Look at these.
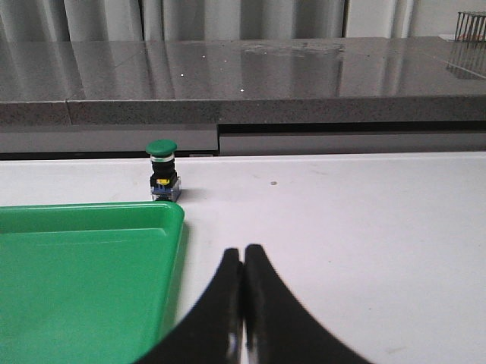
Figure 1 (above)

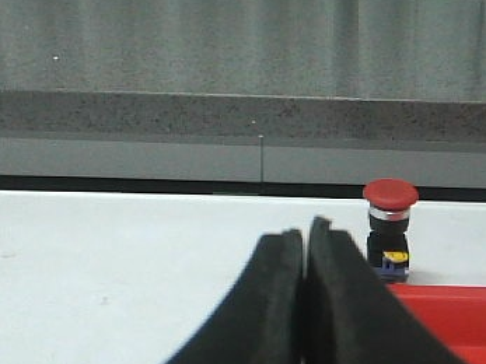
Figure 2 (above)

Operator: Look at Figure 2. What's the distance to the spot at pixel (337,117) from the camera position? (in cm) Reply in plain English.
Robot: About 60.2 cm from the camera.
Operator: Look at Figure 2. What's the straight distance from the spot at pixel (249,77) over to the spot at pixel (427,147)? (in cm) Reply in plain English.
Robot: Close to 18.1 cm.
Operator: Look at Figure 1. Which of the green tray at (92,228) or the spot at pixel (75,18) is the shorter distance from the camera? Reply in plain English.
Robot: The green tray at (92,228) is the nearer one.
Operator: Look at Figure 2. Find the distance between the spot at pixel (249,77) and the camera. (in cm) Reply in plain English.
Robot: Estimated at 65.5 cm.
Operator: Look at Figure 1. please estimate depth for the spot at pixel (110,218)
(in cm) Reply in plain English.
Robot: 43.2 cm.
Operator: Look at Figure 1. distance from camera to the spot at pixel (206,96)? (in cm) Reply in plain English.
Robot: The depth is 58.5 cm.
